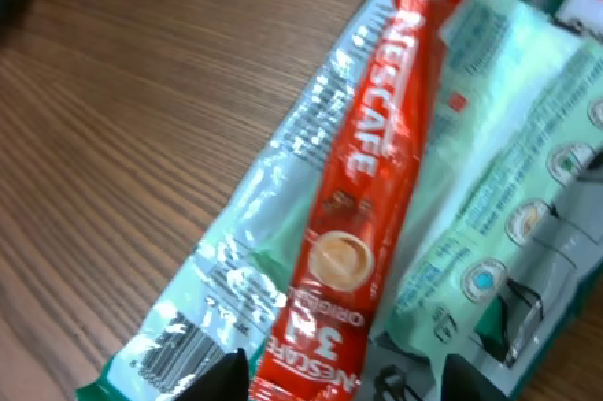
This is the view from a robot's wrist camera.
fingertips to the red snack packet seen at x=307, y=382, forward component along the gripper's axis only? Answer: 0.9 inches.
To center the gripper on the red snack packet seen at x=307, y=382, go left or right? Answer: Pretty sure it's left.
